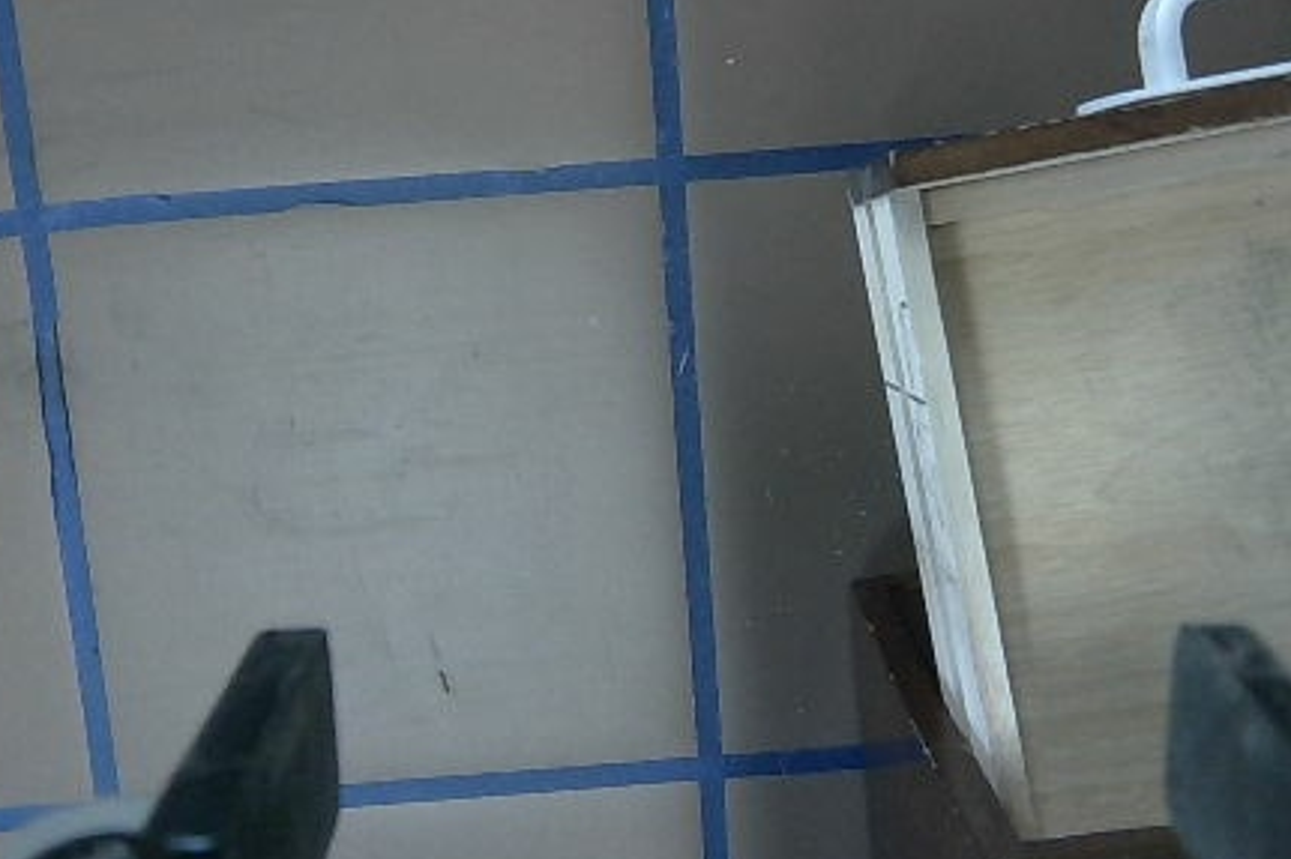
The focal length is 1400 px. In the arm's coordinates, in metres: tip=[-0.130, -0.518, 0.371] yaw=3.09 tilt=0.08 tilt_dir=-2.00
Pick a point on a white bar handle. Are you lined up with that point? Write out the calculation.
White bar handle: pixel (1169, 19)
Going straight down, the gripper lands at: (674, 278)
Error right in the image: about 0.131 m
Error up in the image: about 0.084 m
Image right, in the arm's axes = (cos(yaw), sin(yaw)) = (cos(3.09), sin(3.09)) = (-0.999, 0.052)
Image up, in the arm's axes = (-sin(yaw), cos(yaw)) = (-0.052, -0.999)
Move = error right * image right + error up * image up = 0.131 * (-0.999, 0.052) + 0.084 * (-0.052, -0.999) = (-0.135, -0.077) m
Target = tip + move = (-0.130, -0.518) + (-0.135, -0.077) = (-0.265, -0.595) m
Length of the move = sqrt((-0.135)^2 + (-0.077)^2) = 0.155 m
Lined up (within 0.02 m)? 0.155 >= 0.02, so no
